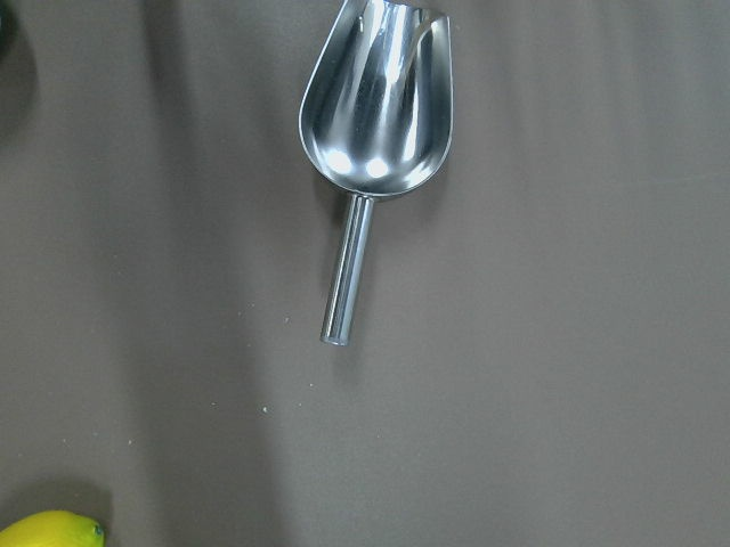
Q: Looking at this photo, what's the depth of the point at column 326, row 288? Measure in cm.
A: 37.4 cm.
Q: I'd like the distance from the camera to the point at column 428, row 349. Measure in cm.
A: 37.9 cm.
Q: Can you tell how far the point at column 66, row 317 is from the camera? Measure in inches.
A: 14.5 in.
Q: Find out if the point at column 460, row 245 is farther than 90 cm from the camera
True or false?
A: False.
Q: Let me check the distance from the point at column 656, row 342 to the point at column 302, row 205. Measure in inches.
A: 10.9 in.
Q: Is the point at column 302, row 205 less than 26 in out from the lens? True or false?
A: True.
